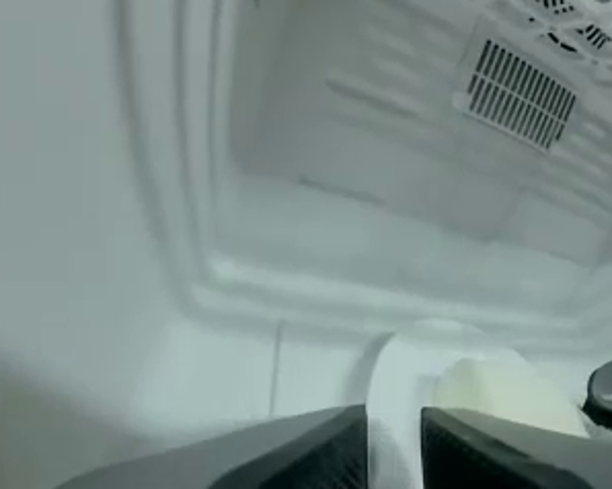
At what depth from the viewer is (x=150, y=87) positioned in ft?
0.26

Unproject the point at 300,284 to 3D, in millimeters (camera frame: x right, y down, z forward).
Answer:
(-4, 27, 213)

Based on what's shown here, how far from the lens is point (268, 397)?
5.40 inches

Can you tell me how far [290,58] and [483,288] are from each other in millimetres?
222

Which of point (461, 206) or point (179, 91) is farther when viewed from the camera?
point (461, 206)

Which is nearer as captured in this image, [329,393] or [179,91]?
[179,91]

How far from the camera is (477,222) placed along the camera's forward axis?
204mm

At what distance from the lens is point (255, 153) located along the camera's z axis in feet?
0.62

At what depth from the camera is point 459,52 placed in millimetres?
156

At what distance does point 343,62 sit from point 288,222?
10.5 centimetres

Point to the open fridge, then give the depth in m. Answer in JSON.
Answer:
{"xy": [358, 138], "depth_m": 0.184}

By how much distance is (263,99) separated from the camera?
174 mm

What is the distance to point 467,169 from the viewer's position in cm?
18.8

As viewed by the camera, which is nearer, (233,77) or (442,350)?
(233,77)

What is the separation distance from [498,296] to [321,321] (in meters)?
0.16

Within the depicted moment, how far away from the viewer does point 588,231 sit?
0.20 metres

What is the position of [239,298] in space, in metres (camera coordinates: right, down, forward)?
(-0.040, 0.032, 0.187)

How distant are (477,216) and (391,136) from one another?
0.09 metres
